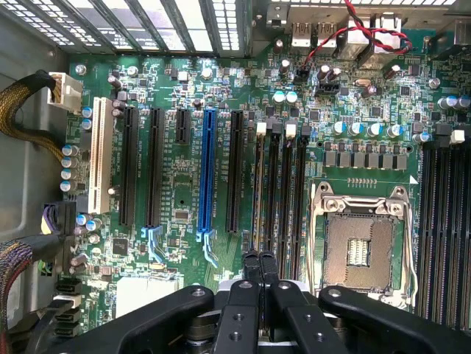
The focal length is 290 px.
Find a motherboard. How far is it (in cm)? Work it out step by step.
Pixel: (203, 161)
Opposite edges: (63, 189), (422, 173)
Size in pixels = sqrt((422 - 63)^2 + (189 - 173)^2) = 359 px
Actual size ≈ 26.9 cm
Depth = focal length * actual size / size in pixels = 290 * 26.9 / 359 = 21.7 cm
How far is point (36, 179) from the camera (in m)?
0.206
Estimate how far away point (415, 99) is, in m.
0.214
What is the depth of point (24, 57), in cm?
19.2
